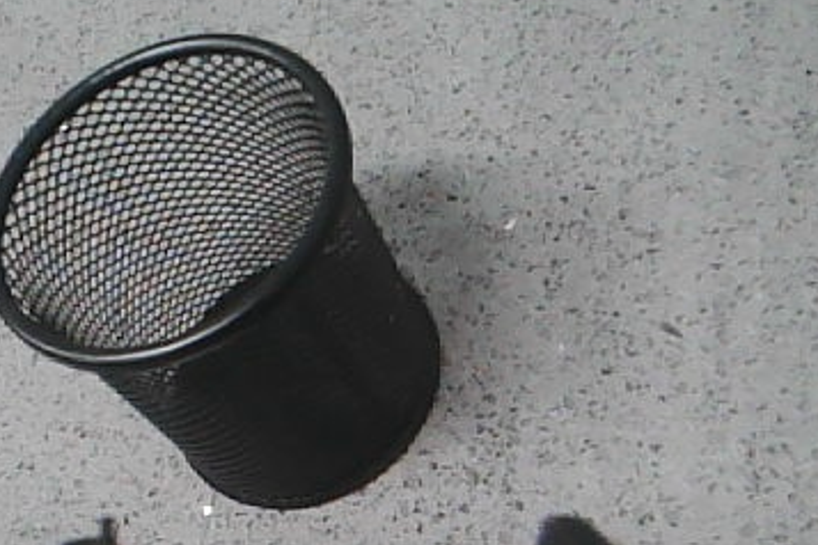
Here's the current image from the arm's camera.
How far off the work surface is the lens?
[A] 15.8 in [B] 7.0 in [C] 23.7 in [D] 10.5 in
D
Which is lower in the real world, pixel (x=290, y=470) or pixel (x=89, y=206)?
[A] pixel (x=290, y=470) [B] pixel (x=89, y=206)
A
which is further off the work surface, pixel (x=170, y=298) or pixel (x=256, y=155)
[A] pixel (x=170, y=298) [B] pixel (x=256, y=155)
B
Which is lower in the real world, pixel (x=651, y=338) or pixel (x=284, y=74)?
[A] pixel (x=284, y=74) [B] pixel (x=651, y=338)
B
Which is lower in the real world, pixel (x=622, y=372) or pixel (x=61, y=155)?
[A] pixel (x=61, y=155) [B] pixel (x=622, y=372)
B
